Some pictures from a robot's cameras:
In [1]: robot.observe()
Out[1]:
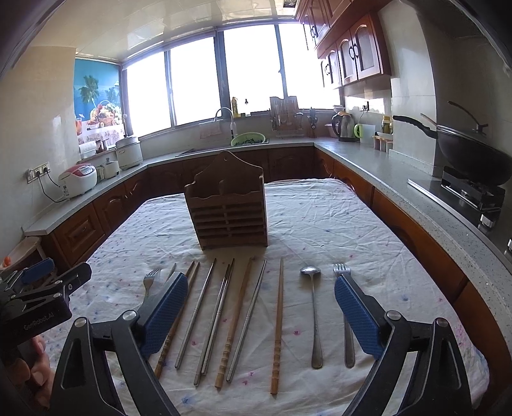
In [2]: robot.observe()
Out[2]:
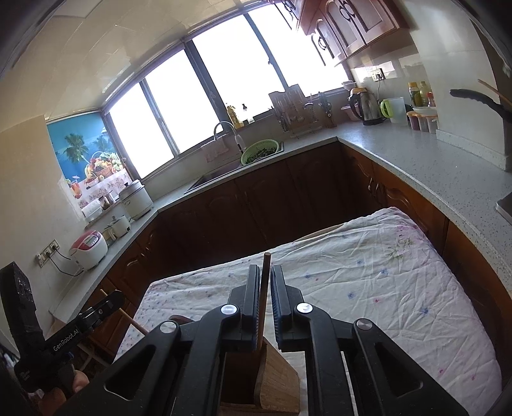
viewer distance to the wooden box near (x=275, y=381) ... 0.14 m.
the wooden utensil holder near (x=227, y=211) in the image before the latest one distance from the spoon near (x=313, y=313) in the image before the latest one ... 0.23 m.
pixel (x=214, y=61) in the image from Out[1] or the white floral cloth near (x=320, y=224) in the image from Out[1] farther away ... Pixel (x=214, y=61) in the image from Out[1].
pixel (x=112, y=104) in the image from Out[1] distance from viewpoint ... 1.59 m.
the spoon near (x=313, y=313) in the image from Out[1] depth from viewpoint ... 0.24 m.
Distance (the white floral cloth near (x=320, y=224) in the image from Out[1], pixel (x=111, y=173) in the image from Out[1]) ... 1.66 m.
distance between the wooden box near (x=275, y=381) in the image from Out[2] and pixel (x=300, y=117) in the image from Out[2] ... 1.57 m.
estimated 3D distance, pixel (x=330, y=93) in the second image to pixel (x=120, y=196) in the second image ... 2.07 m.
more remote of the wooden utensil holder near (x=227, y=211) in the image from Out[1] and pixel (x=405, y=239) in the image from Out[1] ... Pixel (x=405, y=239) in the image from Out[1].
